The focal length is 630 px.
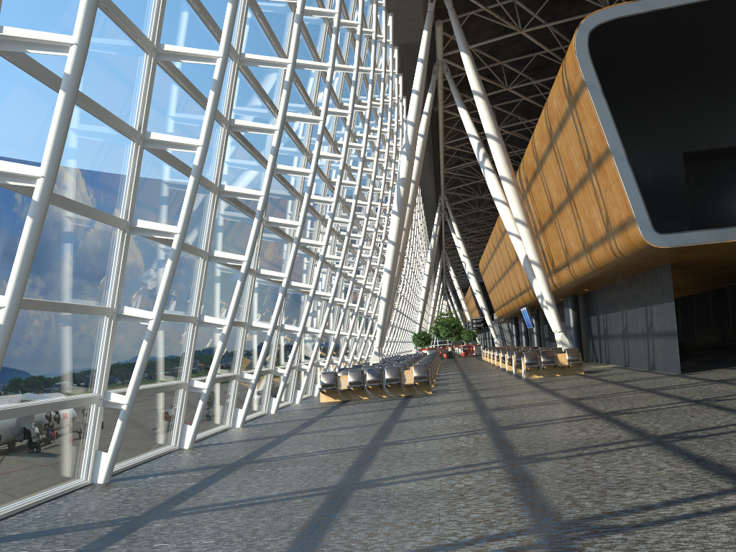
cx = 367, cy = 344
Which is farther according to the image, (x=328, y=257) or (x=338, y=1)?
(x=328, y=257)

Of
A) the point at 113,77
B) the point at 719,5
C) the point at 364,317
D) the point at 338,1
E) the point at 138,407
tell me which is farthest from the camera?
the point at 364,317

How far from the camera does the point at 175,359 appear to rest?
10281 millimetres

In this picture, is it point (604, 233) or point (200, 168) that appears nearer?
point (200, 168)

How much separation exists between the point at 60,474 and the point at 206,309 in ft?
14.3

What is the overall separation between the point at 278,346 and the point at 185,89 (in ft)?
27.2

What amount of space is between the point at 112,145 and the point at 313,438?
5.42 metres

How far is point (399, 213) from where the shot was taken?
24722 millimetres

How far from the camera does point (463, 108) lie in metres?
28.7

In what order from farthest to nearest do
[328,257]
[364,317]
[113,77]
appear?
[364,317], [328,257], [113,77]

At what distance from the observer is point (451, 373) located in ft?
95.2

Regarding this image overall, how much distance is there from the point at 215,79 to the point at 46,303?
135 inches

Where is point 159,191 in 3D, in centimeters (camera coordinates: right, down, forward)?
(-291, -214, 884)

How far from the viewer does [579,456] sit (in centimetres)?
708

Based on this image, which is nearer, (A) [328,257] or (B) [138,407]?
(B) [138,407]

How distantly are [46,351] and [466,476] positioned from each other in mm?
4736

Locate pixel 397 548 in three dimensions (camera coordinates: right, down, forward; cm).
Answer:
(21, 142, 442)

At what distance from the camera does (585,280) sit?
21.1m

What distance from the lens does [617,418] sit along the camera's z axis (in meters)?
9.81

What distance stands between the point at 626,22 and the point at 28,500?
14931mm

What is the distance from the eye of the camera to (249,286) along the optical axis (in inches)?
527

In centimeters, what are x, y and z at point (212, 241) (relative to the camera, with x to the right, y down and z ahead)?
(-271, -179, 1102)

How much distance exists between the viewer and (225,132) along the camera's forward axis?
10701 mm
